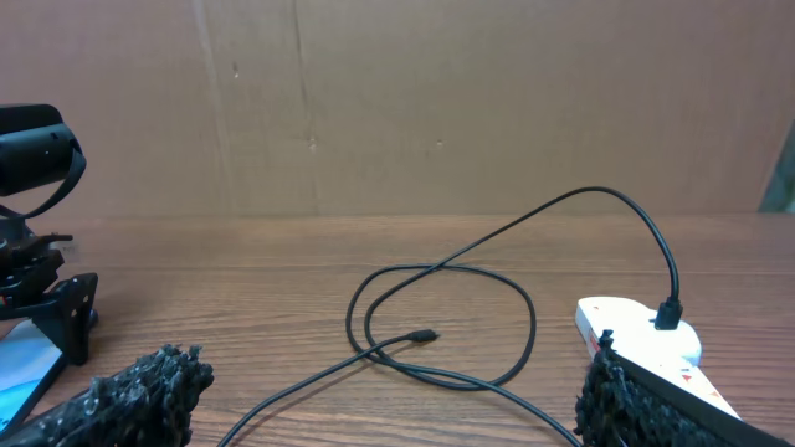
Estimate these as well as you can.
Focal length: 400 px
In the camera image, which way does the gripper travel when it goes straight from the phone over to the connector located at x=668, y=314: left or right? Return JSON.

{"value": "right"}

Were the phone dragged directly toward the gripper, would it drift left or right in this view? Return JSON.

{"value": "right"}

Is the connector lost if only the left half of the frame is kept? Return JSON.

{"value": "yes"}

